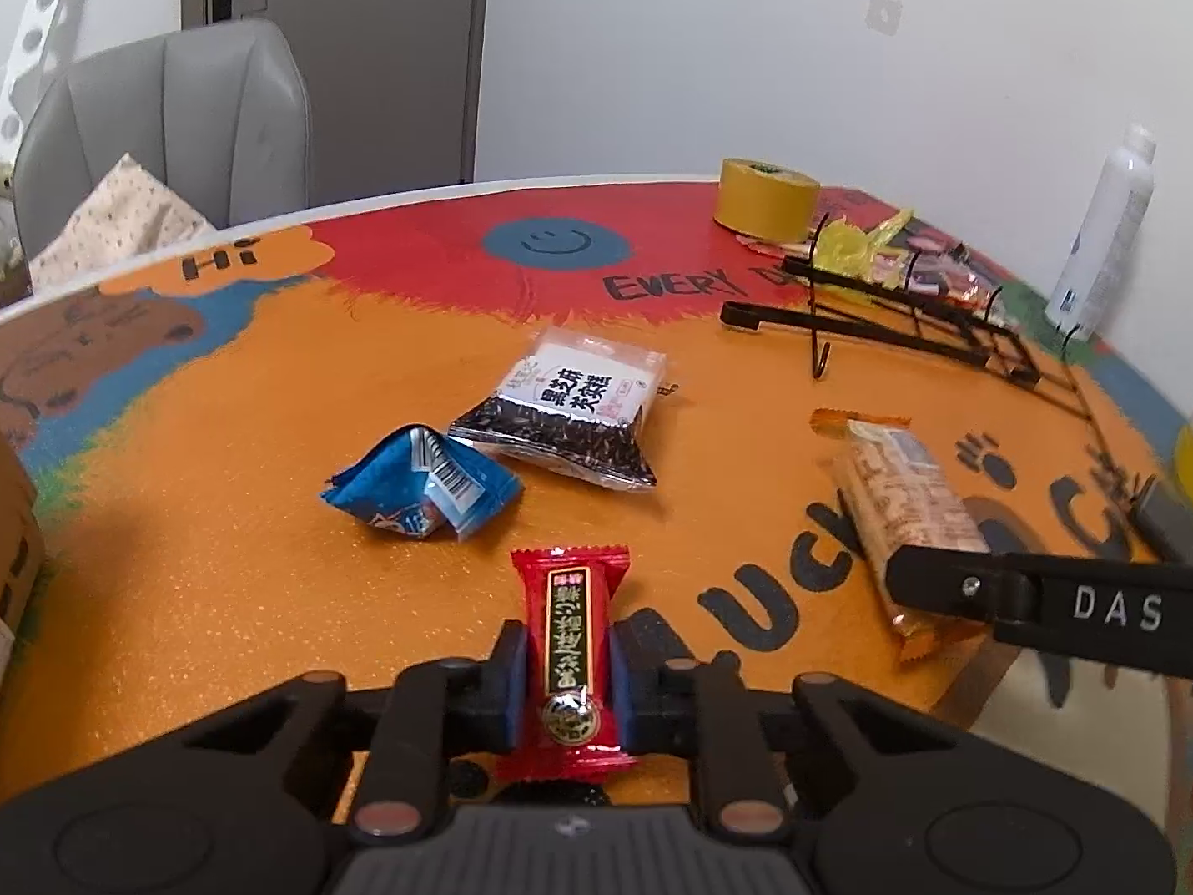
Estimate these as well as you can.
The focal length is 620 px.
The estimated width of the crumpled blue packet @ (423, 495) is 0.044 m.
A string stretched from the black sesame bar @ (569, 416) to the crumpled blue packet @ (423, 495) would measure 0.055 m.
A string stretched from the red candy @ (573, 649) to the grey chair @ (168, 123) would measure 0.984 m.
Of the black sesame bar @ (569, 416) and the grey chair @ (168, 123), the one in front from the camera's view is the black sesame bar.
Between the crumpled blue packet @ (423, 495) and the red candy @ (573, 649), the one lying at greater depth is the crumpled blue packet.
